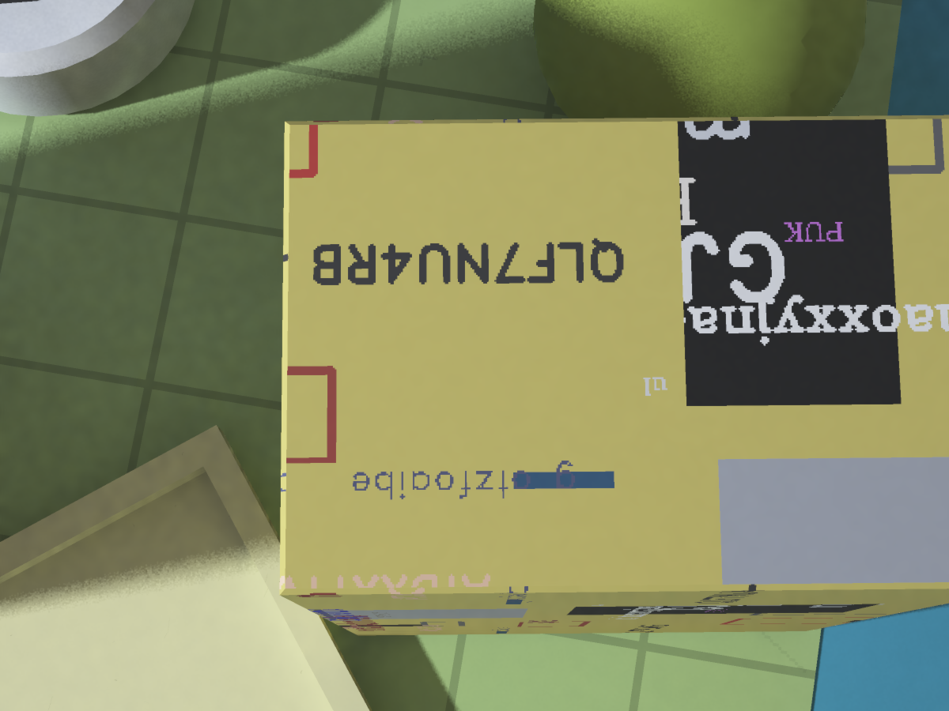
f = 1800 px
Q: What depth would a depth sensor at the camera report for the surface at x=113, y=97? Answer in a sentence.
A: The camera depth at the surface at x=113, y=97 is 0.416 m.
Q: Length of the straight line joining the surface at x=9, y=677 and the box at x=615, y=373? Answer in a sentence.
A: The actual distance between the surface at x=9, y=677 and the box at x=615, y=373 is close to 0.204 m.
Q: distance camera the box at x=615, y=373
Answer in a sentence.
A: The box at x=615, y=373 appears at a camera distance of 0.243 m.
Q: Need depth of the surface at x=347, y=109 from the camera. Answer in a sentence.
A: Measured from the camera, the surface at x=347, y=109 is 0.420 m away.
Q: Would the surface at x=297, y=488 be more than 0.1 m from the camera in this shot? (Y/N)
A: Y
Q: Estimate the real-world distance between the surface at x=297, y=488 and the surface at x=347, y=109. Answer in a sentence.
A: The Euclidean distance from the surface at x=297, y=488 to the surface at x=347, y=109 measures 0.196 m.
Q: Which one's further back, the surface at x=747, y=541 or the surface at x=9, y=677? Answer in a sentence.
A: Between the surface at x=747, y=541 and the surface at x=9, y=677, the one lying at greater depth is the surface at x=9, y=677.
